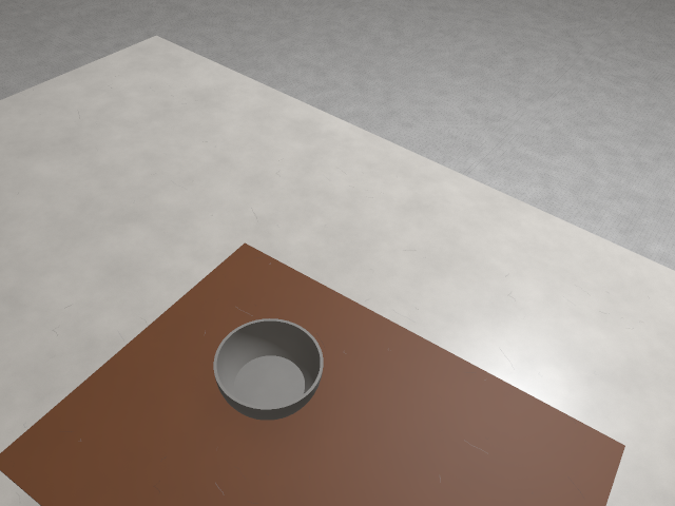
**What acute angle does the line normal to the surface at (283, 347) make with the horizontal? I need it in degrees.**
30 degrees

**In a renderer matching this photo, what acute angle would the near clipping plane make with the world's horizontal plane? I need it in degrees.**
46 degrees

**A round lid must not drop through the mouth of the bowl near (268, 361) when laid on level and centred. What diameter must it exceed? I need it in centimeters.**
9.2 cm

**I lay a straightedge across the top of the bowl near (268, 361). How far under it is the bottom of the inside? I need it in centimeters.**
3.8 cm

